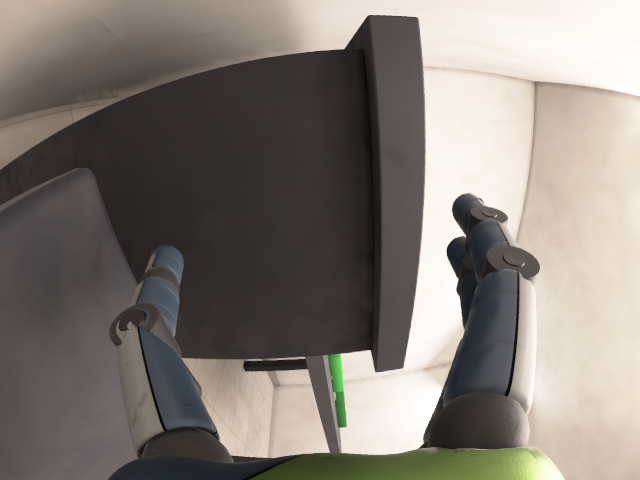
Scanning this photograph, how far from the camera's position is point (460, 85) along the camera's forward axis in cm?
154.8

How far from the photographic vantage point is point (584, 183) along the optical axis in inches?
48.83

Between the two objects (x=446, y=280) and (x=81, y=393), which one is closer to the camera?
(x=81, y=393)

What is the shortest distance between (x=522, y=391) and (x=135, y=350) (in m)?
0.092

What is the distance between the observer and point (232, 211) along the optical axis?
0.705 ft

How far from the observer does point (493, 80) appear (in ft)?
4.954

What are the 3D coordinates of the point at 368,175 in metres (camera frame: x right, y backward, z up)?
(0.037, -0.204, 0.049)

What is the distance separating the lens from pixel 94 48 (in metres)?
0.305

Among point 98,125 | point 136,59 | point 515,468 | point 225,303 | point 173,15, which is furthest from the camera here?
point 136,59

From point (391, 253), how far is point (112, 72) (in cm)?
81.5

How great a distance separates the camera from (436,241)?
2.142 metres

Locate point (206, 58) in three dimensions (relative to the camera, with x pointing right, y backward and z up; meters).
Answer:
(-0.369, -0.718, 0.590)

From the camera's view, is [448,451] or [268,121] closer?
[448,451]

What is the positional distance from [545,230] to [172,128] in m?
2.481

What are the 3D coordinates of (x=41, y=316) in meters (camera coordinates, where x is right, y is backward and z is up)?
(-0.125, -0.076, -0.034)

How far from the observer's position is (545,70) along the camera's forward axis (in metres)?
0.908

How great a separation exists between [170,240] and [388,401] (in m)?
3.204

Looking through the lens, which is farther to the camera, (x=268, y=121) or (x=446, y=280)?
(x=446, y=280)

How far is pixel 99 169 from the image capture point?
18.8cm

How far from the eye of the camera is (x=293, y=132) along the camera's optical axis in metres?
0.187

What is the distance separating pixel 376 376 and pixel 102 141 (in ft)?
11.306

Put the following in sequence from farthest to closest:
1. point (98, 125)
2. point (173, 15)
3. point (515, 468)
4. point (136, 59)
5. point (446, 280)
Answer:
point (446, 280), point (136, 59), point (173, 15), point (98, 125), point (515, 468)

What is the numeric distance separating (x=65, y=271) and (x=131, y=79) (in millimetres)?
925
